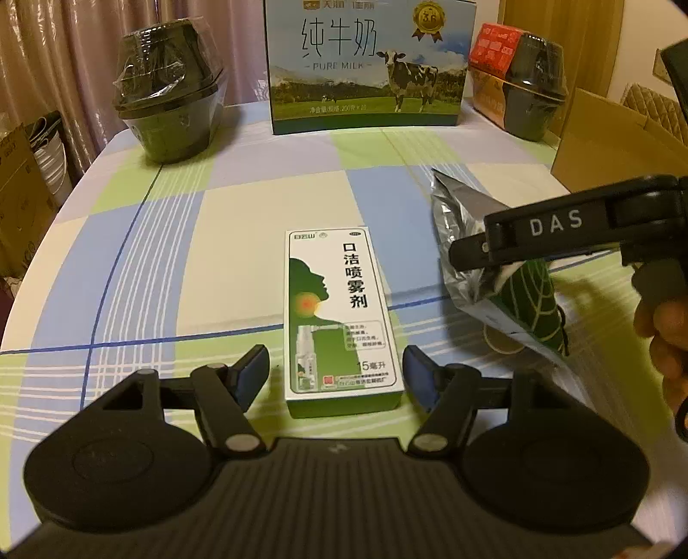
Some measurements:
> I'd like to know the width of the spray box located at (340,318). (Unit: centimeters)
5.3 centimeters.
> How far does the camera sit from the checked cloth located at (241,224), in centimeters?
25.2 centimeters.
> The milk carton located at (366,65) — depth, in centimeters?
31.9 centimeters.
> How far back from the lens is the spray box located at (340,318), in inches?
6.4 inches.
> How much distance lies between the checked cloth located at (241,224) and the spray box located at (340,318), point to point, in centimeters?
13.7 centimeters.
